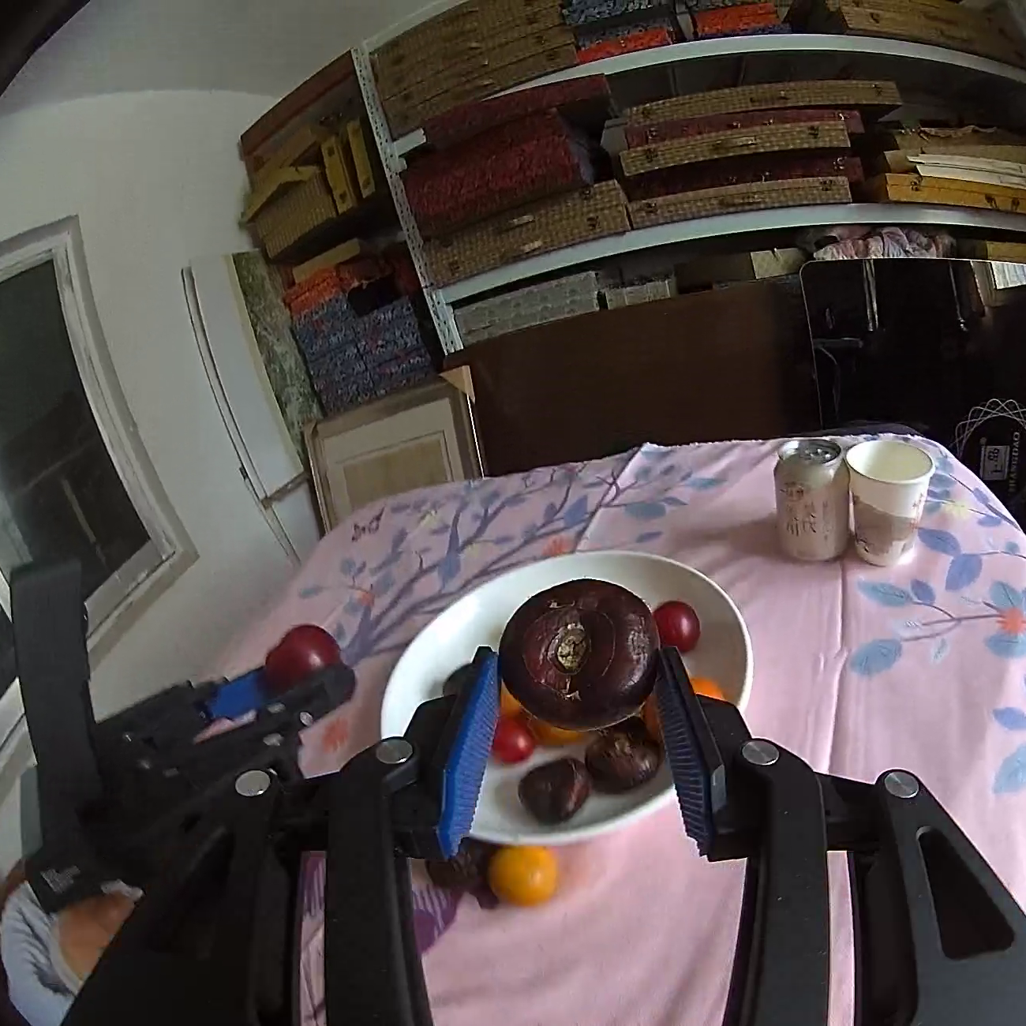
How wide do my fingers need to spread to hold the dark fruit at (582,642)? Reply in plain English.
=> roughly 4 centimetres
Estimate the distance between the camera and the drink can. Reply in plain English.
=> Close to 34 centimetres.
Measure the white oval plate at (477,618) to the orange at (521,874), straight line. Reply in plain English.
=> They're about 23 centimetres apart.
